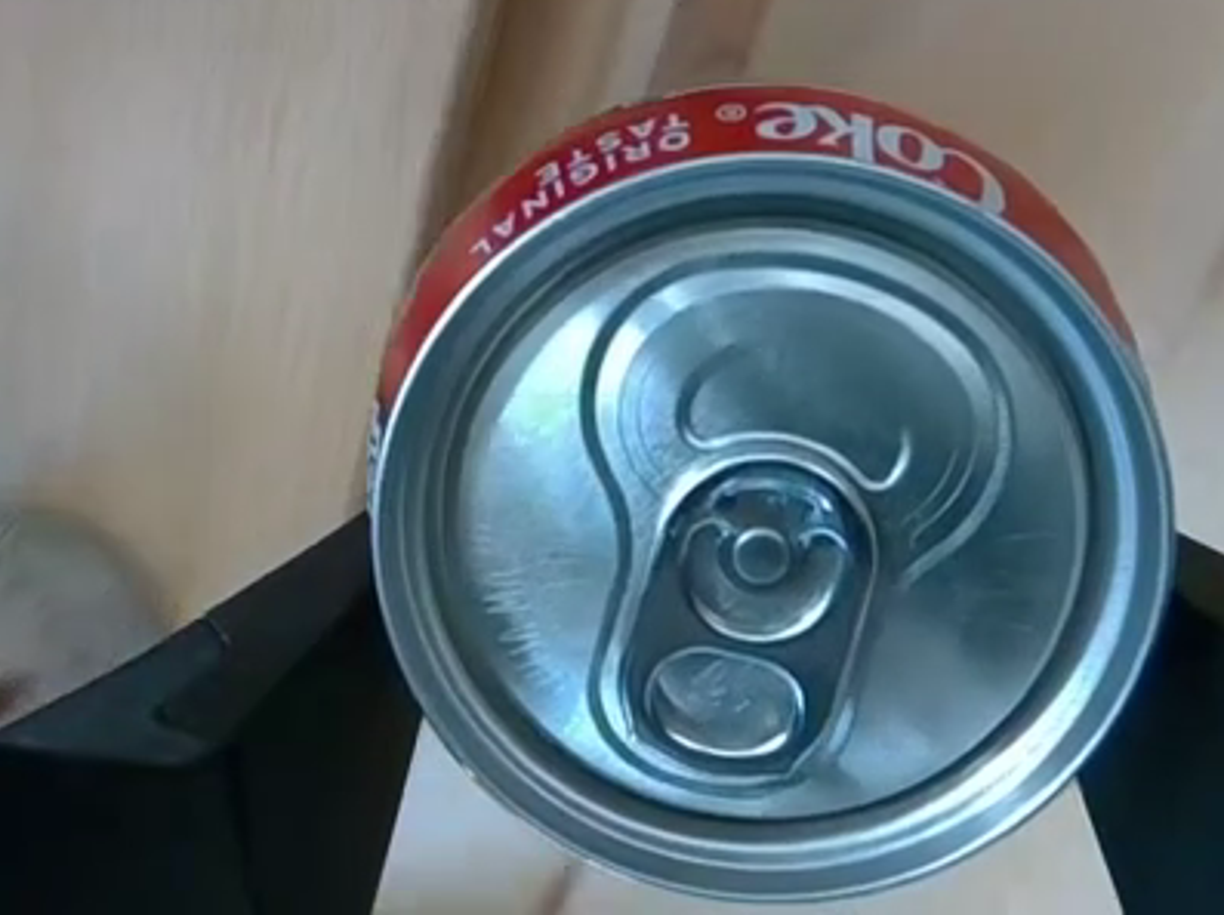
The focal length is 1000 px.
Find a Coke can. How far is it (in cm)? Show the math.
Location: (775, 525)
Edges: (374, 492), (1166, 492)
Size in the image = 1166 - 374 = 792 px
Physical size ≈ 5.8 cm
Distance from the camera = focal length * physical size / size in the image = 1000 * 5.8 / 792 = 7.3 cm
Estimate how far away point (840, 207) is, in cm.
6.9
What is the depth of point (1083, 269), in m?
0.07
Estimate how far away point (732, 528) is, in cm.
7.4
